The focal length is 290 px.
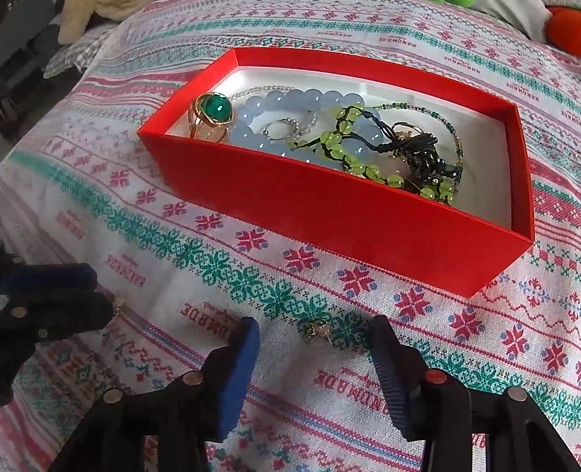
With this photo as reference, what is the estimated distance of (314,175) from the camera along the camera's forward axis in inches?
3.77

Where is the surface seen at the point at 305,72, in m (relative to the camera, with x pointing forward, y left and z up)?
(0.153, -0.007, 0.099)

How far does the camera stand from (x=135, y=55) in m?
0.31

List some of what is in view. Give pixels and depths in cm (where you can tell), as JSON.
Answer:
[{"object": "green stone", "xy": [214, 110], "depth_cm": 11.8}, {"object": "patterned cloth", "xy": [545, 342], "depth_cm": 9.1}, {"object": "green bead bracelet", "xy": [346, 129]}]

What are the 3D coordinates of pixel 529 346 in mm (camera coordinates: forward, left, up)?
(93, -114, -52)

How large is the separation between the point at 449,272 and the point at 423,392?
0.06m

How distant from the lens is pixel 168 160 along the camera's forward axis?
134 mm

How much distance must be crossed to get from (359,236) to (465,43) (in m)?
0.29

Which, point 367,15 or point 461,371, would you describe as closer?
point 461,371

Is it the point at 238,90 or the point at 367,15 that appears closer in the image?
the point at 238,90

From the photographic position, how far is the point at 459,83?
0.376 ft

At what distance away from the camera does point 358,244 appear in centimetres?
12.0

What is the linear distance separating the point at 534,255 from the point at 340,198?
0.12m

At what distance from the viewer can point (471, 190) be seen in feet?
0.33

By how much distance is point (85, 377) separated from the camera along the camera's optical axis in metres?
0.11

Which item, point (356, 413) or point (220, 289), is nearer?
point (356, 413)

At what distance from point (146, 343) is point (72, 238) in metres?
0.10

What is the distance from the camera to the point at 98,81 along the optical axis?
28.3 cm
